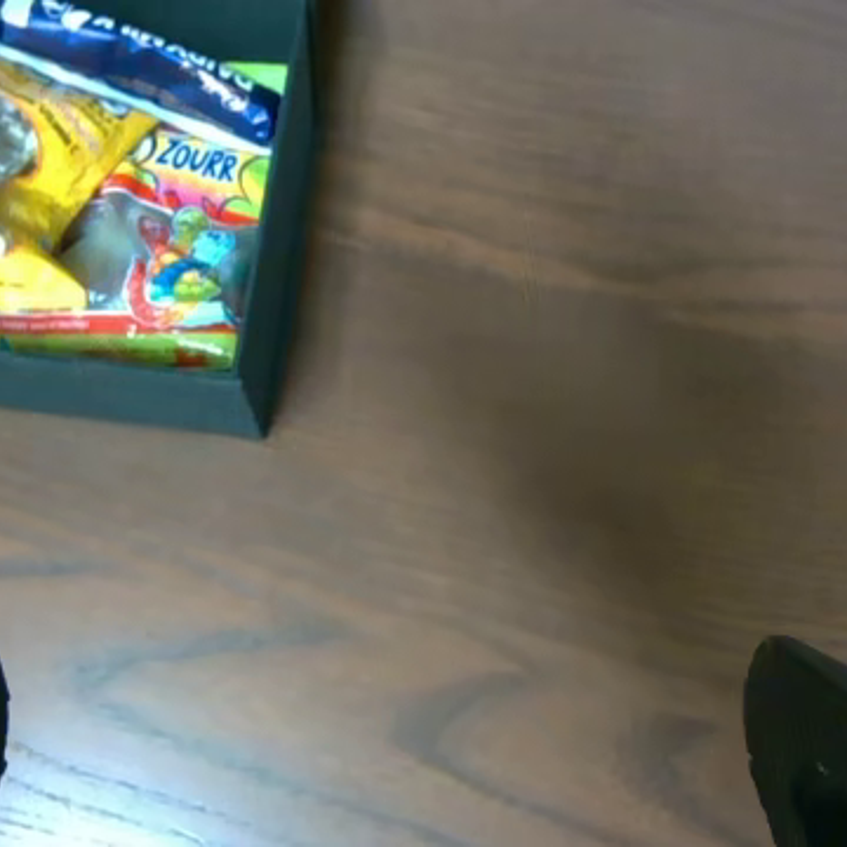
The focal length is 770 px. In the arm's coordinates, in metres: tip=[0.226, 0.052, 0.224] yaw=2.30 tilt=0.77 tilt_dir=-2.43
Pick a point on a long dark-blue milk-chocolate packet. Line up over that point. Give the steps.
Long dark-blue milk-chocolate packet: pixel (76, 45)
Going straight down, the gripper lands at: (356, 691)
Error right in the image ≈ -0.124 m
Error up in the image ≈ 0.260 m
Image right, in the arm's axes = (cos(yaw), sin(yaw)) = (cos(2.30), sin(2.30)) = (-0.666, 0.746)
Image up, in the arm's axes = (-sin(yaw), cos(yaw)) = (-0.746, -0.666)
Move = error right × image right + error up × image up = -0.124 × (-0.666, 0.746) + 0.260 × (-0.746, -0.666) = (-0.111, -0.266) m
Goal = tip + move = (0.226, 0.052) + (-0.111, -0.266) = (0.115, -0.214) m
Distance to move = √((-0.111)² + (-0.266)²) = 0.288 m
Lined up already (within 0.02 m)? 0.288 ≥ 0.02, so no
